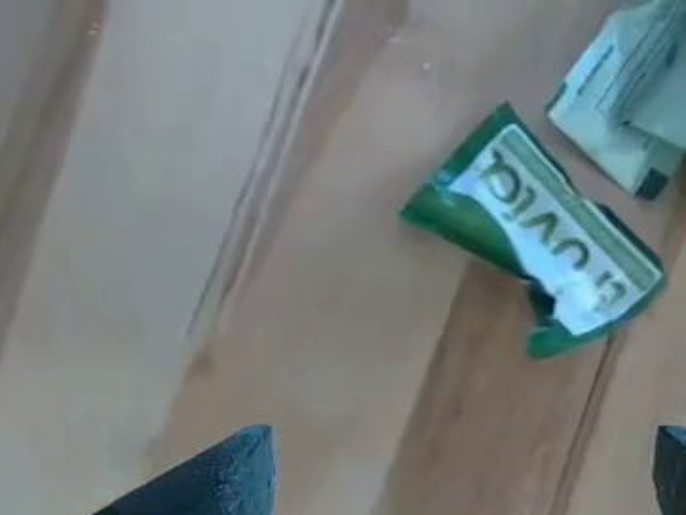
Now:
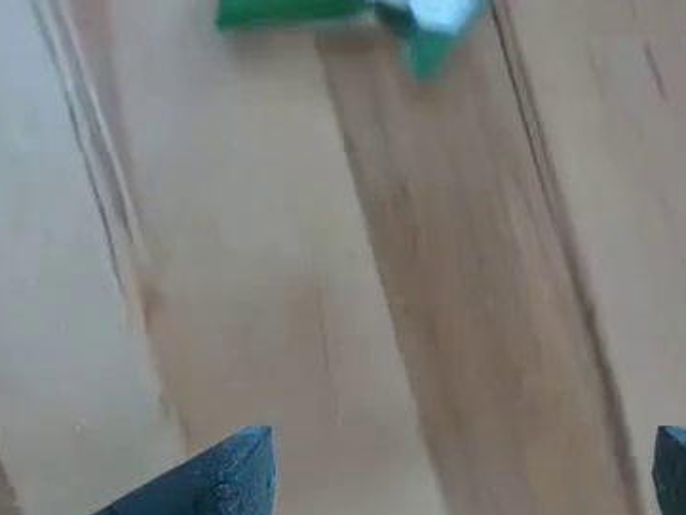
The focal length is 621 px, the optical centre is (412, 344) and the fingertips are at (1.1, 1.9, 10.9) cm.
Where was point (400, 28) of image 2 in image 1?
[538, 307]
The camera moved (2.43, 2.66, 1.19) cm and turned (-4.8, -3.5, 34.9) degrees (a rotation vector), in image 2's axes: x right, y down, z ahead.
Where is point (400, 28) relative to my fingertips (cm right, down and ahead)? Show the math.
In image 1: (538, 307)
Lens distortion: small
With the camera's turn undone = (538, 307) rotated by (4.8, 3.5, -34.9) degrees = (517, 178)
Parallax in y = 178 − 28 = 150 px
Pixels from centre = 178 − 344 = -166 px
Depth = (focal length × move down − pixels from centre × move ahead) ÷ parallax = (621 × 2.66 − (-166) × 1.19) ÷ 150 = (1651.86 − (-197.54)) ÷ 150 = 1849.4 ÷ 150 = 12.3 cm
Right of the camera = (x − centre x) × depth ÷ focal length = (400 − 412) × 12.3 ÷ 621 = -0.2 cm
Down from the camera = (y − centre y) × depth ÷ focal length = (28 − 344) × 12.3 ÷ 621 = -6.3 cm
Offset = (right, down, depth) − fingertips = (-0.2, -6.3, 12.3) − (1.1, 1.9, 10.9) = (-1.3, -8.2, 1.4) cm
Between the fingers? no
